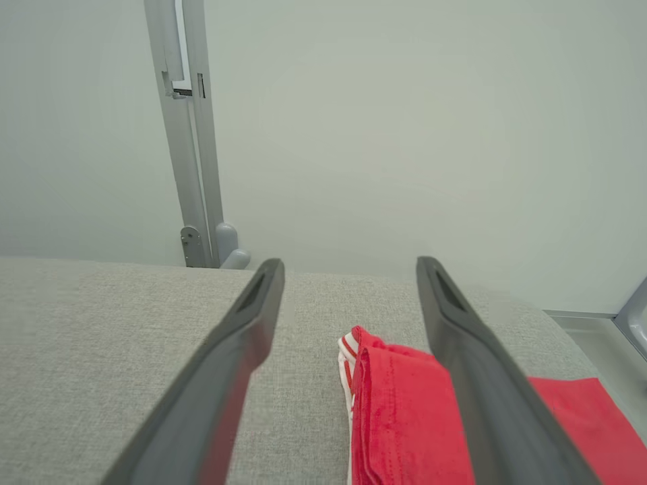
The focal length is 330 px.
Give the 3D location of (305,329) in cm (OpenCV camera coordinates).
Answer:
(-1.4, 7.3, 27.8)

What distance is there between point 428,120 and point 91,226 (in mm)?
588

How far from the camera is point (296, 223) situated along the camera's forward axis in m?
0.59

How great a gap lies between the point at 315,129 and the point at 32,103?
40.0 cm

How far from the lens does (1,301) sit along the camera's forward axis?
27.3 centimetres

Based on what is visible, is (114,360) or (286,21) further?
(286,21)

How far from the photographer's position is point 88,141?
500mm

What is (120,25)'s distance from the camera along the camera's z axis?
41.5 cm

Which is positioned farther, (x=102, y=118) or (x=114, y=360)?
(x=102, y=118)

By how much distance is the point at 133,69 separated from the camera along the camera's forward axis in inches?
17.62

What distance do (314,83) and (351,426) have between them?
0.41m

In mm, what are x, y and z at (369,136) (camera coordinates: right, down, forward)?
(69, -158, 489)

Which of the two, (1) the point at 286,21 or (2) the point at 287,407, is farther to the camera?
(1) the point at 286,21

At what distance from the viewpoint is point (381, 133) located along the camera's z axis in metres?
0.49

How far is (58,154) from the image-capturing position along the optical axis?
1.668 ft

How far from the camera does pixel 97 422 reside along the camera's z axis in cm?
19.8

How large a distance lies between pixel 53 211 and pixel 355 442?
623 millimetres
